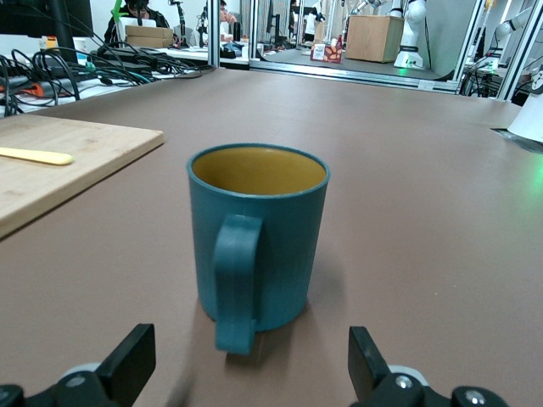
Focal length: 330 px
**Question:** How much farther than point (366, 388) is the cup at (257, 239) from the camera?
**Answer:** About 2.8 centimetres

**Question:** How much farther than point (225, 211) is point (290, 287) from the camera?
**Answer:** About 2.9 centimetres

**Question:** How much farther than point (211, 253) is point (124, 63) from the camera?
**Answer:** About 93.0 centimetres

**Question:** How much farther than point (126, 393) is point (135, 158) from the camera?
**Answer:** About 30.0 centimetres

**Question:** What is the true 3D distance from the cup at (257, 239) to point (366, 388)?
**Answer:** About 7.2 centimetres

